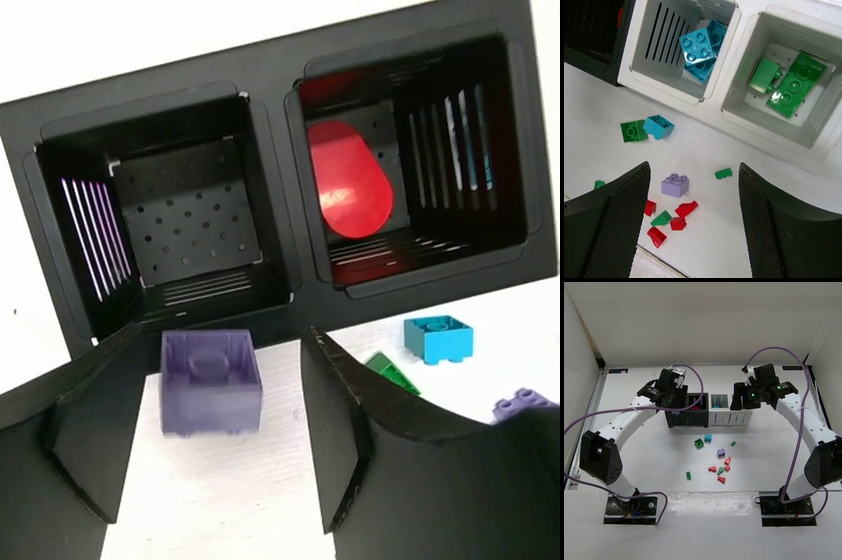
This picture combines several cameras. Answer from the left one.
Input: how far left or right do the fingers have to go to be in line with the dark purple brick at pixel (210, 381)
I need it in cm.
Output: 0.3 left
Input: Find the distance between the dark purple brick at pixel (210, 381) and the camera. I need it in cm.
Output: 14.4
